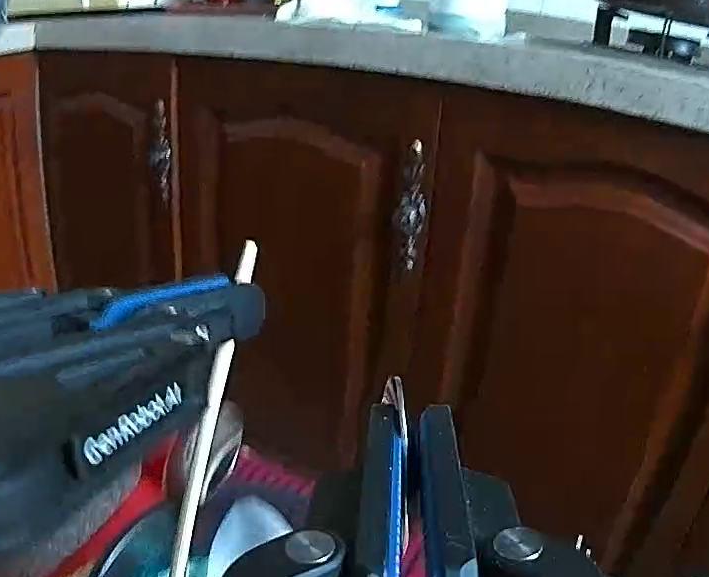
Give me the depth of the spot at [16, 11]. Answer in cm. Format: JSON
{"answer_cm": 121.4}
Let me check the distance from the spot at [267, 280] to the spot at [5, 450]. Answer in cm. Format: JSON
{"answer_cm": 77.8}
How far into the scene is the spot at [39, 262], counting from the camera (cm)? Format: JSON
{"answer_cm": 112.5}
